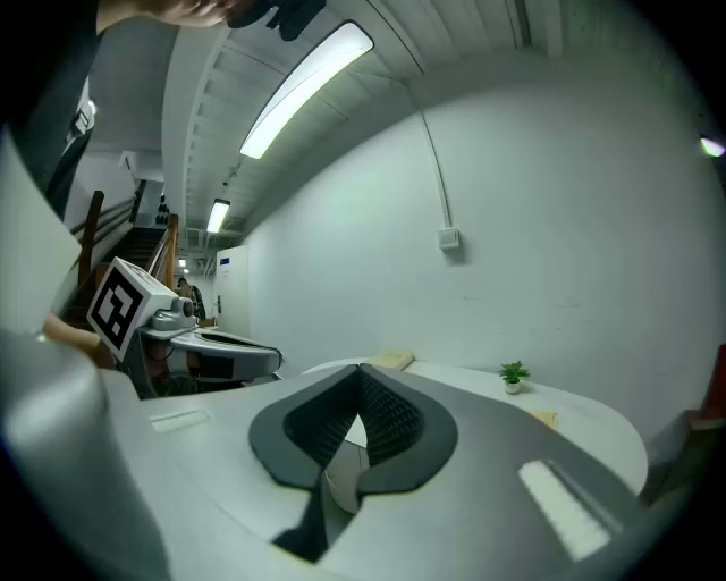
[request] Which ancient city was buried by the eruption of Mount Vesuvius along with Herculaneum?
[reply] Pompeii
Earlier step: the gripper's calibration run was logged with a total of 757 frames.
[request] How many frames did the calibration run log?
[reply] The calibration run logged 757 frames.
[request] How far is the tiny green plant at 513,373 from where the picture was taken? Give it in inches. Roughly is fine.
[reply] Looks like 16 inches.
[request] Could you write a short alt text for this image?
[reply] Fisheye view past a dark-lined gripper toward a white table beside a plain wall.
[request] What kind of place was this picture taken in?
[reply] It was taken indoors, in a white-walled room with strip lights on the ceiling and a staircase off to the left.
[request] The tiny green plant at 513,373 from the spot at pixel 448,243, distance? Give it in inches. Roughly is fine.
[reply] approx 22 inches
[request] How far from the spot at pixel 243,178 is the spot at pixel 483,255? Give it in inches. Roughly is fine.
[reply] ~105 inches
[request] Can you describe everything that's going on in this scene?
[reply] A wide fisheye view looks out over a grey gripper with dark, textured jaws. Beyond it is a rounded white table with a little potted plant on it, against a pale wall. On the left there is another device carrying a black-and-white marker, with stairs and a person farther back.
